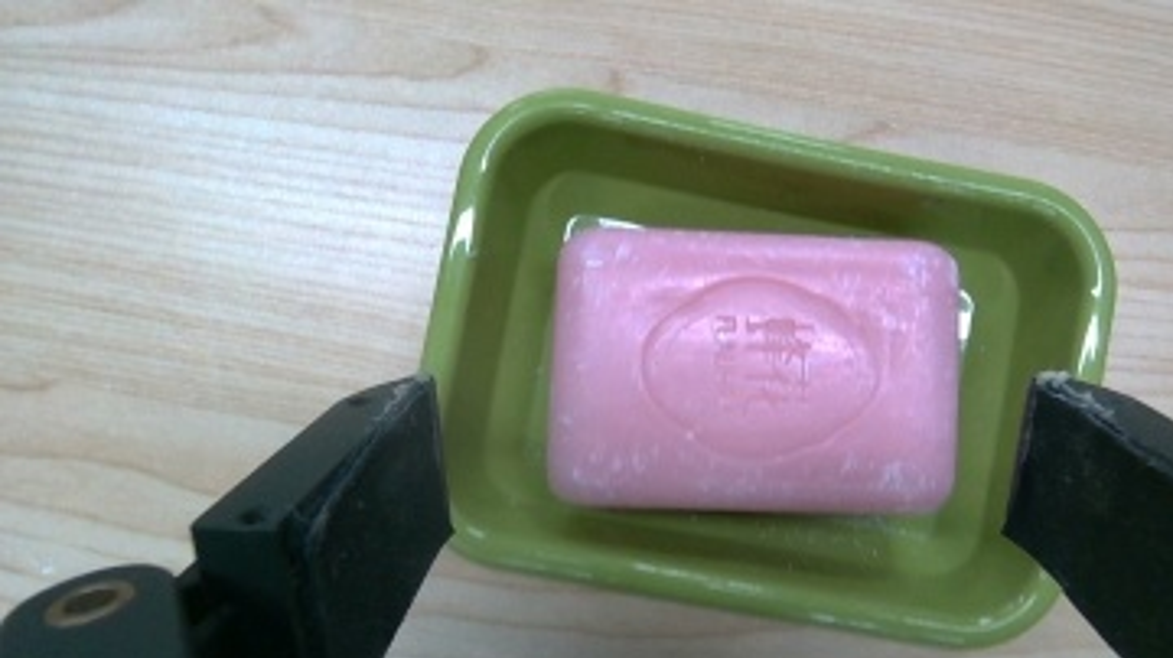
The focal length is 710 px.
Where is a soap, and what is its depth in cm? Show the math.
Location: (751, 372)
Edge pixels: (553, 364), (960, 380)
Size in the image = sqrt((960 - 553)^2 + (380 - 364)^2) = 407 px
True size: about 7.3 cm
Distance from the camera = focal length * true size / size in the image = 710 * 7.3 / 407 = 12.7 cm
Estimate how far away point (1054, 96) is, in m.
0.172
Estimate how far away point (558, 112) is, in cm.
12.9
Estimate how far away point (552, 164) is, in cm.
14.3
